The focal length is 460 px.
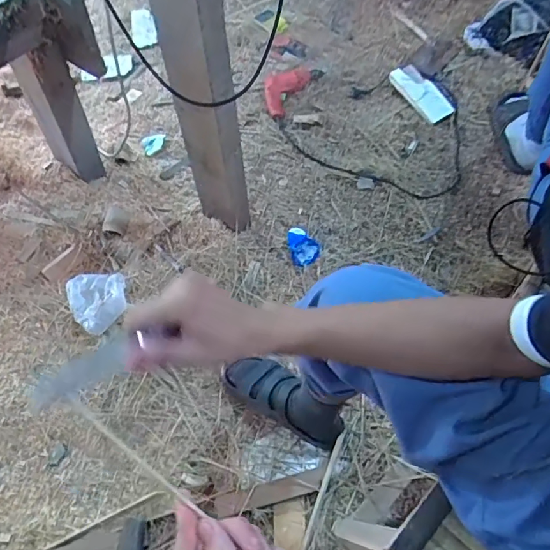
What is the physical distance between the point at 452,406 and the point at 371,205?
89.9cm

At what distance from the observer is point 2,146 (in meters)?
1.361

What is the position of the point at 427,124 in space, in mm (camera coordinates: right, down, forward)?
(436, -422, 1436)

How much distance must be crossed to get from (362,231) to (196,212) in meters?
0.435

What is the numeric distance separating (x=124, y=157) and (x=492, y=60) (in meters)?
1.118

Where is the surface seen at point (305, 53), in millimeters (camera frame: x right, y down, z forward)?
(95, -725, 1657)

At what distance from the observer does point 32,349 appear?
3.370 ft

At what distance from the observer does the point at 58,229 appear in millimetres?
1188

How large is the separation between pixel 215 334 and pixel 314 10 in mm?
1670

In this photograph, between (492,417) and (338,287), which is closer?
(492,417)

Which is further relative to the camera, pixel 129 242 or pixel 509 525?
pixel 129 242

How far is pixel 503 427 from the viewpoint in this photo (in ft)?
1.439

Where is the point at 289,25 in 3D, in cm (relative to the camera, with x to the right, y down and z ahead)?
(4.2, -82.6, 168.1)

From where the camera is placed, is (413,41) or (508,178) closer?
(508,178)

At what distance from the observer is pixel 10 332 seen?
41.59 inches

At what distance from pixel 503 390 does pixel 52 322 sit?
96.2cm

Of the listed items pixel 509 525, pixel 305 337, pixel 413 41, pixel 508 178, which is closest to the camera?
pixel 305 337

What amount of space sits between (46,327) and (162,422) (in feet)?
1.260

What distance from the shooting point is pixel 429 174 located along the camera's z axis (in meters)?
1.332

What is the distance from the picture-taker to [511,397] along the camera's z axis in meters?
0.434

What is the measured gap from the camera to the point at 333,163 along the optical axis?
1373 mm

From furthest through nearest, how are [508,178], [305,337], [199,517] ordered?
[508,178] → [305,337] → [199,517]

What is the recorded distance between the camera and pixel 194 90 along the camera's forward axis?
88.3 centimetres
